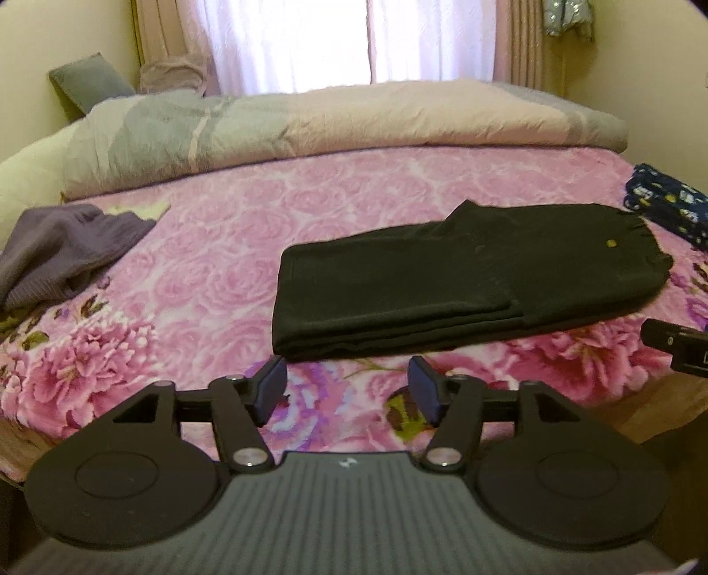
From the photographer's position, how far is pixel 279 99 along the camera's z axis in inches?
41.02

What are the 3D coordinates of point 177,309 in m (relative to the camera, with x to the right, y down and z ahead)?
(-0.231, 0.035, 0.403)

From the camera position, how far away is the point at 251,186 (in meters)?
0.708

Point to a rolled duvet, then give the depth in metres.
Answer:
(309, 128), 0.794 metres

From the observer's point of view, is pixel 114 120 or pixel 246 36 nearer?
pixel 114 120

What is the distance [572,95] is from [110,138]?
9.015ft

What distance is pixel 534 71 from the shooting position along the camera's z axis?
1636 millimetres

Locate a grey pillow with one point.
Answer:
(86, 84)

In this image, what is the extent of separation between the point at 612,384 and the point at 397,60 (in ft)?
6.658

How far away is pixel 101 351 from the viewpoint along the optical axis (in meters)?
0.346

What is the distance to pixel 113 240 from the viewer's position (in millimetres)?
517

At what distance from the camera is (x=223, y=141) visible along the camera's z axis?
31.03 inches

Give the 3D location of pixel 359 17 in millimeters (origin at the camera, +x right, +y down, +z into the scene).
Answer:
(60, -1553, 1469)

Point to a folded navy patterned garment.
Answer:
(663, 208)

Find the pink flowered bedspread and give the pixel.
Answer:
(221, 247)

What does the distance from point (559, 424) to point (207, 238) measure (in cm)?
57.8

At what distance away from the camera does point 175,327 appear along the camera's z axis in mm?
378

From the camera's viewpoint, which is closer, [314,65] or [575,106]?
[575,106]

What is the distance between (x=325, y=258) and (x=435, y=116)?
2.095 feet

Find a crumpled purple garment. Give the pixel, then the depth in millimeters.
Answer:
[66,251], 443 millimeters

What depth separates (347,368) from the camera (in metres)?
0.319

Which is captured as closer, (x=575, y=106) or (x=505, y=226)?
(x=505, y=226)
